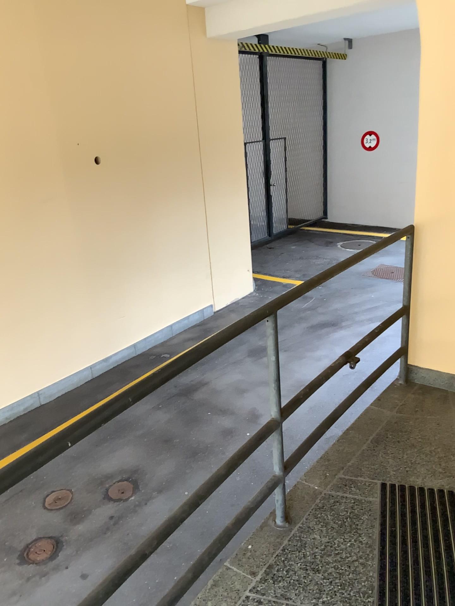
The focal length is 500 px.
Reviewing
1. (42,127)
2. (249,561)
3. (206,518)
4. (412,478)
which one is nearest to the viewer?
(249,561)

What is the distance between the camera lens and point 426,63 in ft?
8.03

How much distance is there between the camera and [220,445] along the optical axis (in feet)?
13.1

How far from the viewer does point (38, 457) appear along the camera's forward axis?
1020 millimetres

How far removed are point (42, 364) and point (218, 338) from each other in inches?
145

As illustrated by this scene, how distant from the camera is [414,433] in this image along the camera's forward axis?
2.51m

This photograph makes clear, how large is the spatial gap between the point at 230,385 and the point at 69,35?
3.54 metres

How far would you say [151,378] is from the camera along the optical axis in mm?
1311

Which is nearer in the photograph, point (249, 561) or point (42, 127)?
point (249, 561)

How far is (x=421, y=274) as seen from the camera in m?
2.74

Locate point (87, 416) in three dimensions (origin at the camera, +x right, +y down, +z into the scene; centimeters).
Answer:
(-31, 27, 111)

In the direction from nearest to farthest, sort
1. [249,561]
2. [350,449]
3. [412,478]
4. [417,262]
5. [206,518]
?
[249,561] < [412,478] < [350,449] < [417,262] < [206,518]

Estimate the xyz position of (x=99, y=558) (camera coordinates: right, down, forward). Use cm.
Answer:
(-76, 157, 302)

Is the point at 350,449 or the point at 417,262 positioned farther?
the point at 417,262

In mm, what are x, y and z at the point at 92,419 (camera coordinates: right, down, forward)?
(-299, 274, 1123)

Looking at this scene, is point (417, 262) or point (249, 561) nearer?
point (249, 561)

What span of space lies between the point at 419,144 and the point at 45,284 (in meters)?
3.51

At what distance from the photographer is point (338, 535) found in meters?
1.93

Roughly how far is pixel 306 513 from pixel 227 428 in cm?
218

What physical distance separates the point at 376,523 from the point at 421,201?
5.26 ft

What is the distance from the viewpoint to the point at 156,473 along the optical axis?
3791 millimetres

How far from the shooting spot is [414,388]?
2.94 meters

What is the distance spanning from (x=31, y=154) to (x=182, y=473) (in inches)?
118
